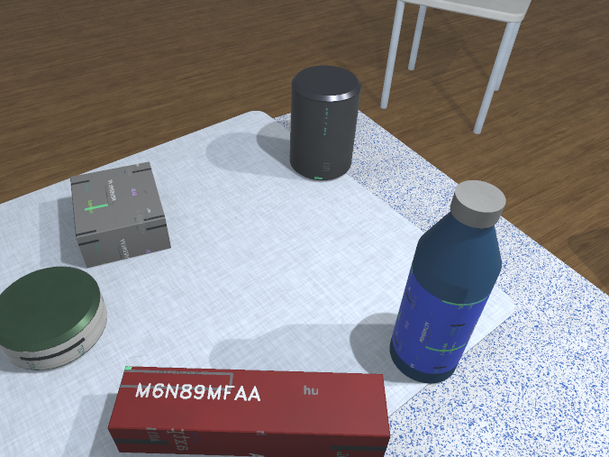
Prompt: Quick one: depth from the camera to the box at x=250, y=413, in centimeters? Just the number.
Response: 34.6

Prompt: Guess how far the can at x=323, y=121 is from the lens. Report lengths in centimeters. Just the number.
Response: 53.0

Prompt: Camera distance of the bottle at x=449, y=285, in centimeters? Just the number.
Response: 33.1

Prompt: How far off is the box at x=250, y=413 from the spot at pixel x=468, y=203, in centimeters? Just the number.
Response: 19.8

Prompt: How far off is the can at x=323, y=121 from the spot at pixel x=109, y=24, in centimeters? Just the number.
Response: 246.6

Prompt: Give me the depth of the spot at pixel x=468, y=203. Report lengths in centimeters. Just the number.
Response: 30.6

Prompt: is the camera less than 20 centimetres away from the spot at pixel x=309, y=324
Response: no

